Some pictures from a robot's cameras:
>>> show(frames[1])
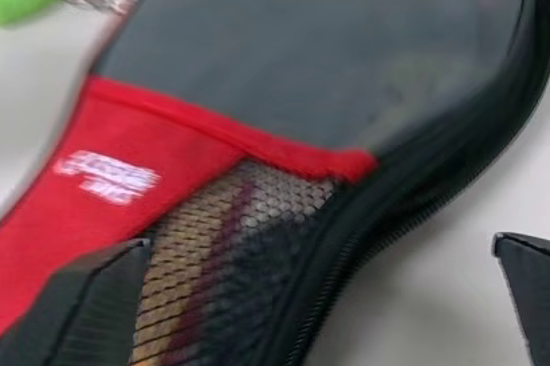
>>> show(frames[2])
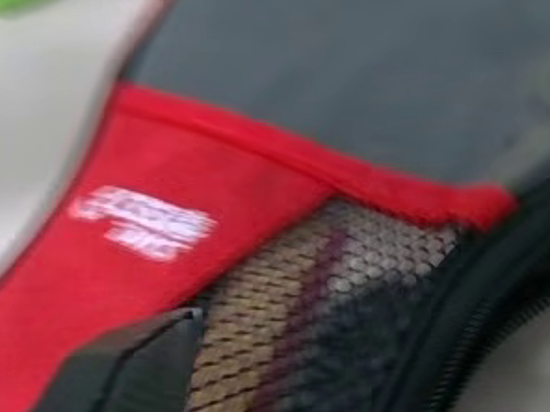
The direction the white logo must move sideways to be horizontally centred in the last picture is right.
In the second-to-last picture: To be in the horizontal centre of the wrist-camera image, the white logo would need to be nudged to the right.
